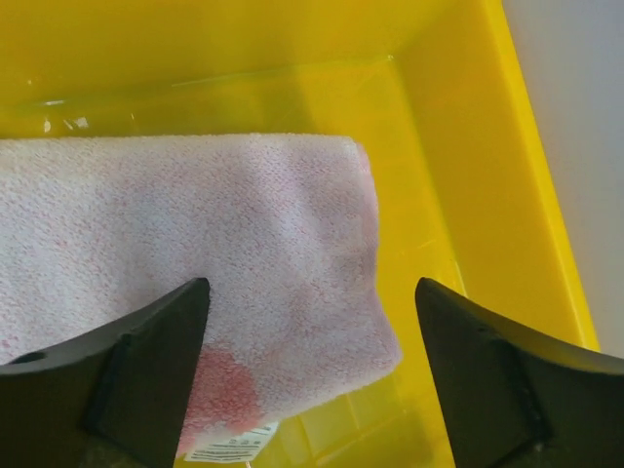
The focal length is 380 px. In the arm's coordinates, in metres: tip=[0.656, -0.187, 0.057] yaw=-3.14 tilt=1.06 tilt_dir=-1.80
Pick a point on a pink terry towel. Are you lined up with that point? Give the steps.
Pink terry towel: at (113, 221)
Spot straight below the gripper: (303, 288)
Error right in the image ≈ -0.071 m
Error up in the image ≈ 0.023 m
Image right, in the arm's axes = (cos(yaw), sin(yaw)) = (cos(-3.14), sin(-3.14)) = (-1.000, -0.002)
Image up, in the arm's axes = (-sin(yaw), cos(yaw)) = (0.002, -1.000)
Move = error right × image right + error up × image up = -0.071 × (-1.000, -0.002) + 0.023 × (0.002, -1.000) = (0.071, -0.023) m
Goal = tip + move = (0.656, -0.187) + (0.071, -0.023) = (0.727, -0.210) m
Length of the move = √(0.071² + (-0.023)²) = 0.075 m
Lined up (within 0.02 m)? 0.075 ≥ 0.02, so no
